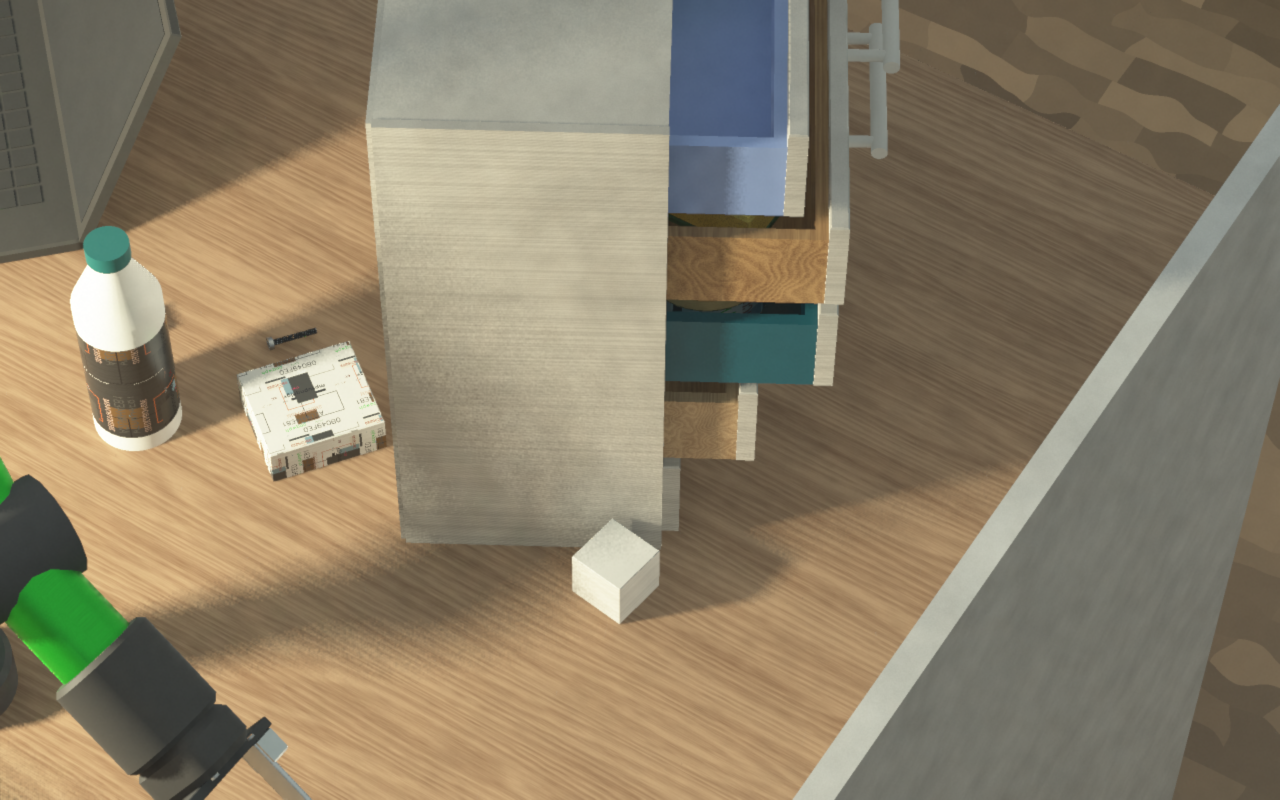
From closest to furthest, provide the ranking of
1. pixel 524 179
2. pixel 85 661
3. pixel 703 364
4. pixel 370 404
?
pixel 85 661 < pixel 524 179 < pixel 703 364 < pixel 370 404

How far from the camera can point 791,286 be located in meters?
2.09

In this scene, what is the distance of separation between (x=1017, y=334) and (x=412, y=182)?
57.8 cm

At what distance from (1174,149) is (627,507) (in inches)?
59.05

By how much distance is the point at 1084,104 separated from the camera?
11.937 ft

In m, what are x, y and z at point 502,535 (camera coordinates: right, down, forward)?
(-0.093, 0.091, 2.287)

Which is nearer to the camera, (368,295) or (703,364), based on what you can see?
(703,364)

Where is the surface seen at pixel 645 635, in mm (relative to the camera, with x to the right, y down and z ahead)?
(4, 156, 2252)

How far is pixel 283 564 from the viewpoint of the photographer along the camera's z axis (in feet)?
7.50

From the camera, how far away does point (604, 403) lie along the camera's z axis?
7.108 feet

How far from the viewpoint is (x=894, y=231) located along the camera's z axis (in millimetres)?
2466

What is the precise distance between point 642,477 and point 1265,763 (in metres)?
1.12

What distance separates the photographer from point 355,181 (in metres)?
2.49

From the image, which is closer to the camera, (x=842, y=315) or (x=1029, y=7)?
(x=842, y=315)

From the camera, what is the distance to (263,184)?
2489 millimetres

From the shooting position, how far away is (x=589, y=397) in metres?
2.16

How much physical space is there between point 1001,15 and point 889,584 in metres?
1.56
